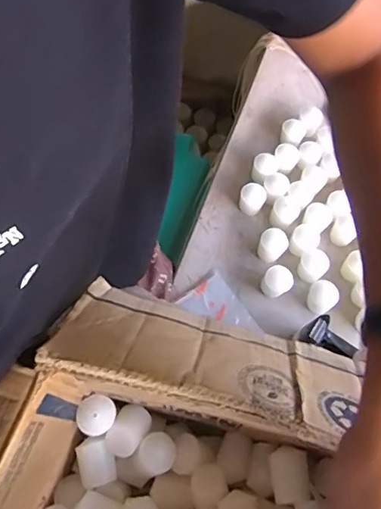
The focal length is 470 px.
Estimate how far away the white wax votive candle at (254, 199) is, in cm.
72.6
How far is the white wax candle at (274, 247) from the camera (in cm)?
68.9
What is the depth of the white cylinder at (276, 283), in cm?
66.6
